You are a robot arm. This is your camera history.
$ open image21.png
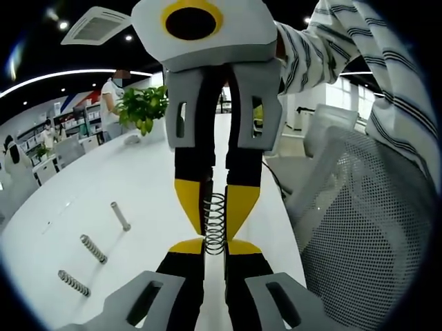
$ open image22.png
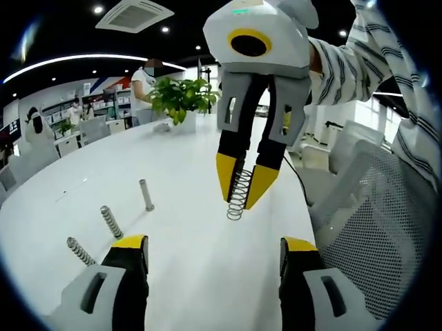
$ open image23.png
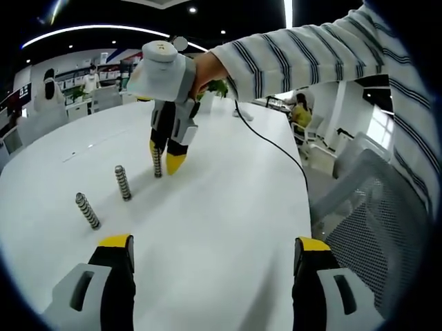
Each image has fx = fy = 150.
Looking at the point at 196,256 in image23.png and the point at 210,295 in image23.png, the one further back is the point at 196,256 in image23.png.
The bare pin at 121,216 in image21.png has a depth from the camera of 0.20 m.
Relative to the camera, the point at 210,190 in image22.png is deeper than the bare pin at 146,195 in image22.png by 0.07 m.
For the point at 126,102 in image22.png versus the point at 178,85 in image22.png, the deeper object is the point at 126,102 in image22.png.
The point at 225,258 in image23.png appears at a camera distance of 0.15 m.
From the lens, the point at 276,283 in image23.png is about 0.12 m away.
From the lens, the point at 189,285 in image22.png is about 0.12 m away.
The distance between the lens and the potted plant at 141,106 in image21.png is 0.58 m.
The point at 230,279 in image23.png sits 0.12 m from the camera.
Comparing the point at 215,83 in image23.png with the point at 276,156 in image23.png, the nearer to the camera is the point at 276,156 in image23.png.
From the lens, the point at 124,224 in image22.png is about 0.20 m away.
